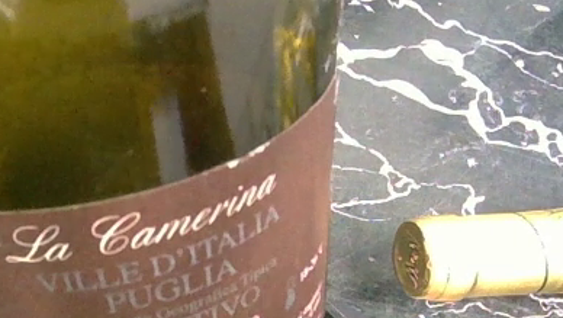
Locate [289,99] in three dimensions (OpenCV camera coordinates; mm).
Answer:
(1, -7, 74)

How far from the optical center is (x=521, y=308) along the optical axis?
27.1 centimetres

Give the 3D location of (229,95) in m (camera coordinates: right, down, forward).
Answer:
(-0.006, -0.007, 0.066)

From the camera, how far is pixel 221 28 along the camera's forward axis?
0.063m

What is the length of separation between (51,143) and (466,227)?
0.185 m

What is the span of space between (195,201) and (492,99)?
10.52 inches

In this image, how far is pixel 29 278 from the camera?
6.6cm

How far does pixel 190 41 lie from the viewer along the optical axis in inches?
2.42

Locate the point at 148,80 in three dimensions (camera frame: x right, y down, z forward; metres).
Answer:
(-0.013, -0.008, 0.060)

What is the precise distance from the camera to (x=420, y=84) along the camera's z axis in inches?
12.01

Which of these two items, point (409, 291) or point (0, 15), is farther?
point (409, 291)

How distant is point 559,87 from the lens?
327 millimetres

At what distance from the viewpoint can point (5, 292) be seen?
6.7cm

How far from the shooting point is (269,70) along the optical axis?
70 millimetres

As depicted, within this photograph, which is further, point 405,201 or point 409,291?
point 405,201

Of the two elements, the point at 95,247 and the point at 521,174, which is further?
the point at 521,174

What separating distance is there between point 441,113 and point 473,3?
0.219 feet

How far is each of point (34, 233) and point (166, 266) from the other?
15 mm

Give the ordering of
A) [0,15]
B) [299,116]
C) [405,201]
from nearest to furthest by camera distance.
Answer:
[0,15] → [299,116] → [405,201]

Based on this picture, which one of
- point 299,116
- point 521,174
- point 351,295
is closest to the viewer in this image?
point 299,116

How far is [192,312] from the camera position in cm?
7.5

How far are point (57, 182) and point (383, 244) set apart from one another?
21.7cm
